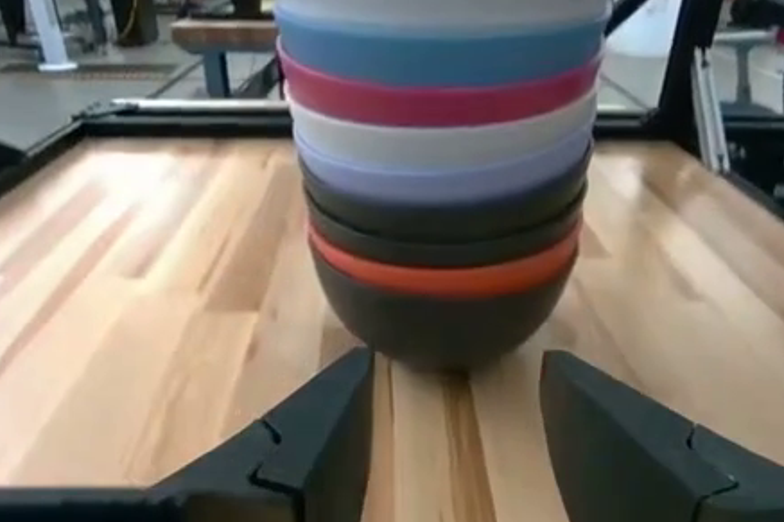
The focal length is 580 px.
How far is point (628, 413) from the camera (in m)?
0.077
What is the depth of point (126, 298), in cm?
40.1
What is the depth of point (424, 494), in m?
0.265
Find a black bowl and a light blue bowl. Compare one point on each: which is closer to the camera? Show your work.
Black bowl: pixel (444, 334), depth ≈ 27.6 cm
Light blue bowl: pixel (365, 54), depth ≈ 20.8 cm
Comparison: 20.8 < 27.6
Closer to the camera: light blue bowl
